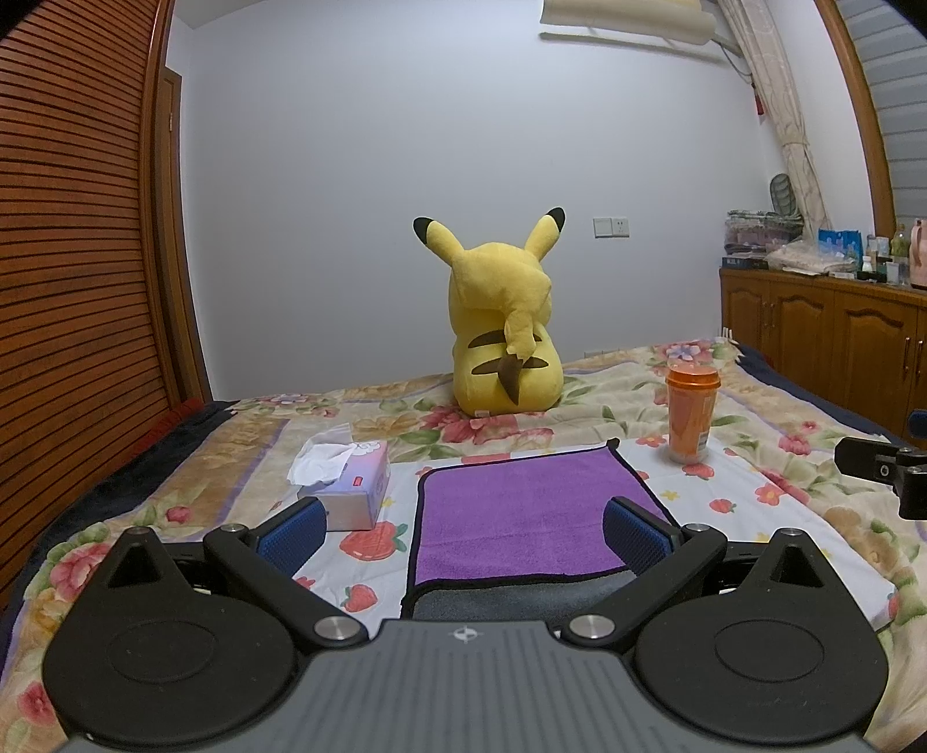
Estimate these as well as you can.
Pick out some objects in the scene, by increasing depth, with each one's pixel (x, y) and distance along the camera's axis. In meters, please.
- tissue box: [353, 501]; 0.481 m
- purple cloth mat: [540, 515]; 0.488 m
- orange plastic cup: [692, 388]; 0.522 m
- yellow Pikachu plush toy: [506, 361]; 0.816 m
- clear plastic bag: [802, 255]; 1.262 m
- clear plastic box: [745, 230]; 1.553 m
- white light switch: [620, 226]; 1.741 m
- white light switch: [602, 226]; 1.742 m

